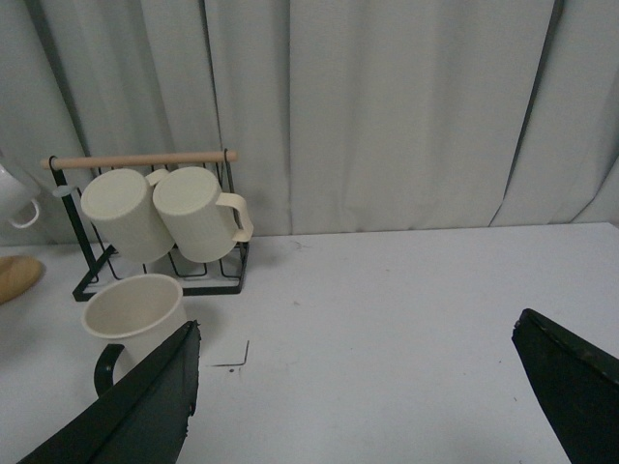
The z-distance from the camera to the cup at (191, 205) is 42.2 cm.
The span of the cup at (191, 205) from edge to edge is 8.4 cm.
